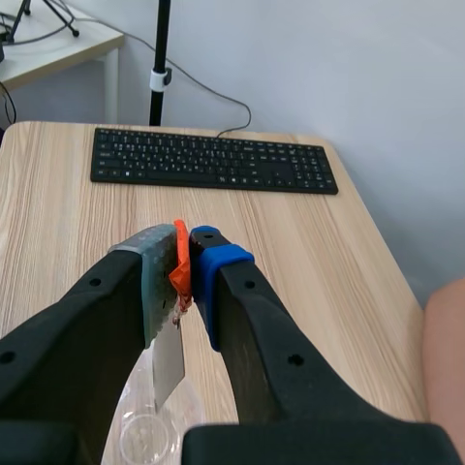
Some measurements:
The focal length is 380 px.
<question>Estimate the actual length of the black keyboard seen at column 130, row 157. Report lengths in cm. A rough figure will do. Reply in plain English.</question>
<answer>Roughly 41 cm.</answer>
